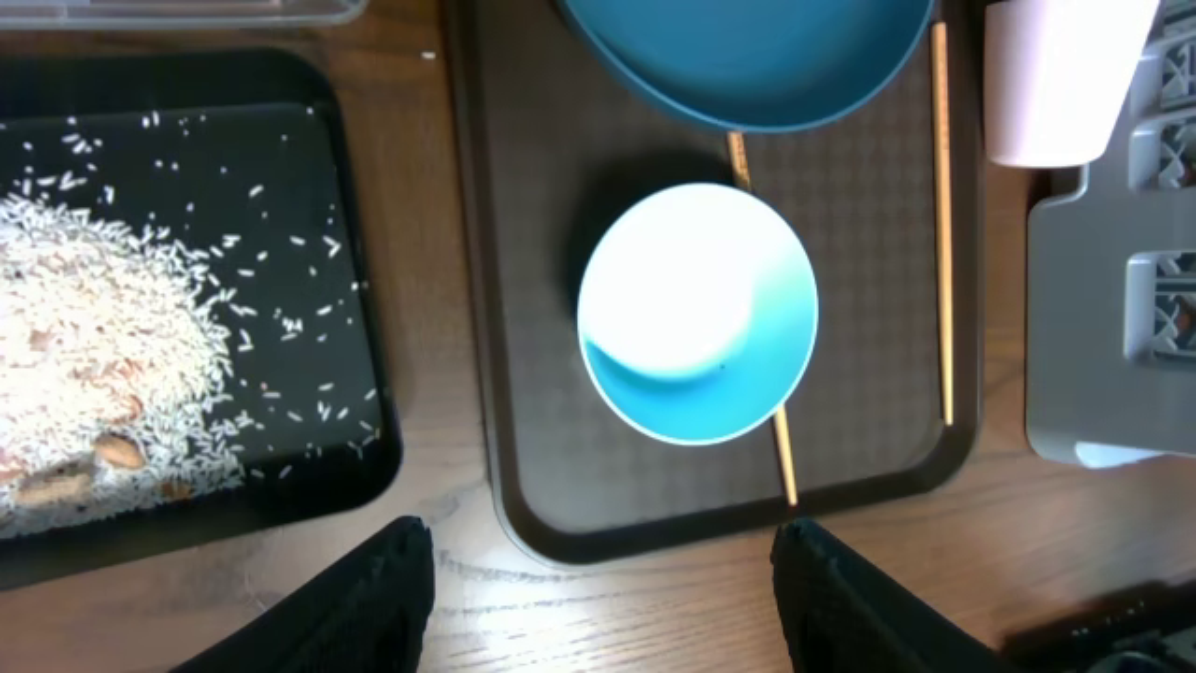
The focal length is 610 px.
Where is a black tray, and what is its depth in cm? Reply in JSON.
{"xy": [301, 470], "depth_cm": 28.2}
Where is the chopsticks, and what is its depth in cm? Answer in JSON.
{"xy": [942, 225], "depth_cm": 36.7}
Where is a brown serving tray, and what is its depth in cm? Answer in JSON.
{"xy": [869, 440], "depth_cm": 36.8}
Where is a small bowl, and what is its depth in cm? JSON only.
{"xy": [696, 311], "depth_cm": 32.5}
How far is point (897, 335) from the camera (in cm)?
36.7
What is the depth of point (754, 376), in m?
0.314
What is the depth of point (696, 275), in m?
0.322
